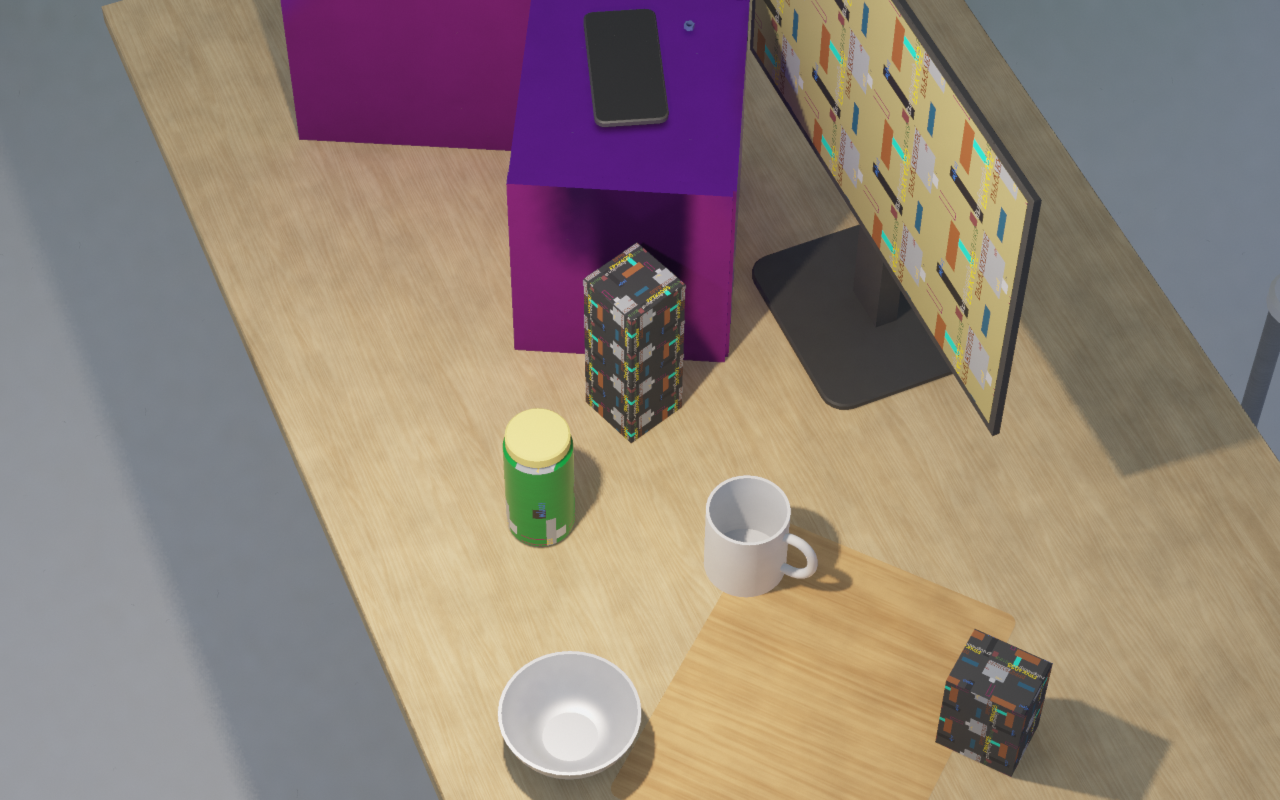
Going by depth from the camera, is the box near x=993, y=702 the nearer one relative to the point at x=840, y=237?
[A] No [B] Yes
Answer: [B]
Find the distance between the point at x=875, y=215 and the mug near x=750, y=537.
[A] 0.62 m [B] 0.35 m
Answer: [B]
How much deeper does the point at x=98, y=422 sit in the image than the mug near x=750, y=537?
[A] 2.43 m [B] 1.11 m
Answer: [B]
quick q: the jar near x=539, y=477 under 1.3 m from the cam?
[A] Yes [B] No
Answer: [B]
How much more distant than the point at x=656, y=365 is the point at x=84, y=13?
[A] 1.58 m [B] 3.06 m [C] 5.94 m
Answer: [A]
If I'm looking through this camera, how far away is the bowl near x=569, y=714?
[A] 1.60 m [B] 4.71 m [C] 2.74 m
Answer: [C]
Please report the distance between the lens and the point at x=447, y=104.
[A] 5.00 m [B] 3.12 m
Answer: [B]
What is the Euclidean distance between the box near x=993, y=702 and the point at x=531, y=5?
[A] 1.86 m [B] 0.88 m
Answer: [B]
